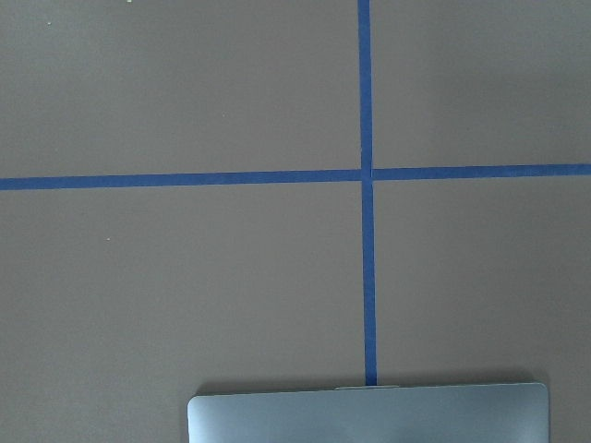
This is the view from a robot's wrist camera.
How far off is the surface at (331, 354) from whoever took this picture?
It's about 376 mm away.
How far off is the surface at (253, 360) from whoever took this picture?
It's about 376 mm away.
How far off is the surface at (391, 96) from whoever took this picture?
It's about 367 mm away.
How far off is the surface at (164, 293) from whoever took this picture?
It's about 375 mm away.
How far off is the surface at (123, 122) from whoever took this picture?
It's about 369 mm away.
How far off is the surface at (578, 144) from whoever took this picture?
It's about 368 mm away.
